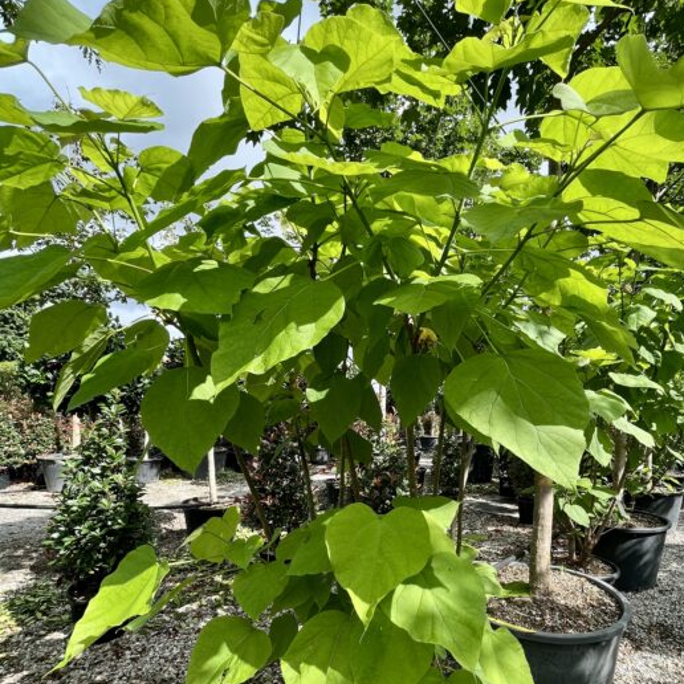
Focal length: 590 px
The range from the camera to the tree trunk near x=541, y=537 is 192.4 centimeters.
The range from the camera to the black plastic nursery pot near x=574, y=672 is 174.8 centimeters.
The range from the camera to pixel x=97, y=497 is 280.2 centimeters.
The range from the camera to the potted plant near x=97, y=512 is 276.8 centimeters.
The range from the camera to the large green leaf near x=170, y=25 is 68.5 centimeters.
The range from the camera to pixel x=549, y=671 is 173.9 centimeters.
